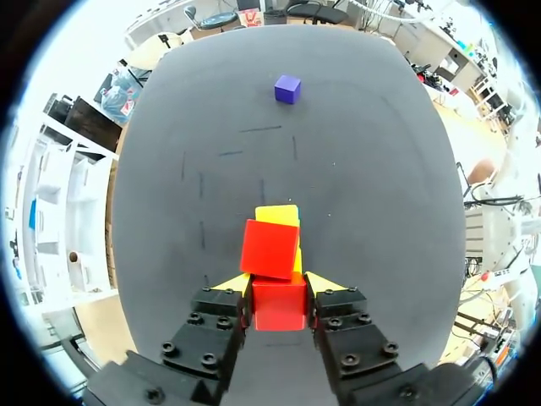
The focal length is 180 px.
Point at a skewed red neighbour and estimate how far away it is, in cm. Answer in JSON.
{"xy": [270, 249], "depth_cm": 9.6}
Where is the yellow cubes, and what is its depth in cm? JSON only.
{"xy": [277, 215], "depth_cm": 13.1}
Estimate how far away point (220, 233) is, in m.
0.217
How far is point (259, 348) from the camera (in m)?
0.192
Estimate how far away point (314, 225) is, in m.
0.213
